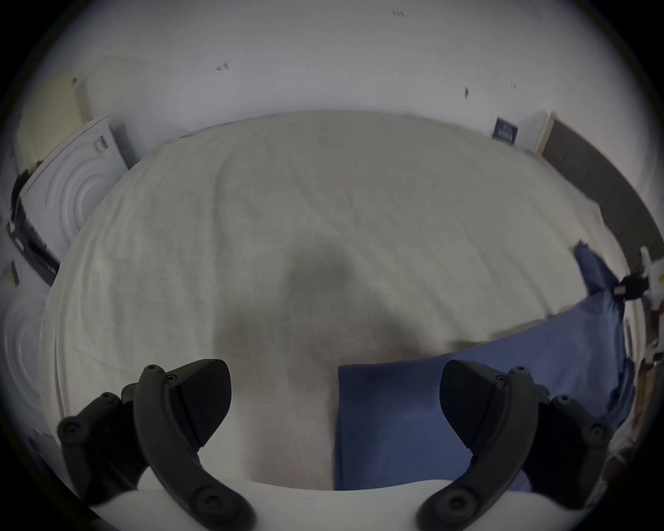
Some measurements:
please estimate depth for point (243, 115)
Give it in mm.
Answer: 589 mm
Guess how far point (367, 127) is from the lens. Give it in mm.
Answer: 369 mm
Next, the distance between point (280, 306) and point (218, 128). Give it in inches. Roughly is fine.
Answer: 26 in
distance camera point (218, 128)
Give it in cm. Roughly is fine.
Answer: 47 cm
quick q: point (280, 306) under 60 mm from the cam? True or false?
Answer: False
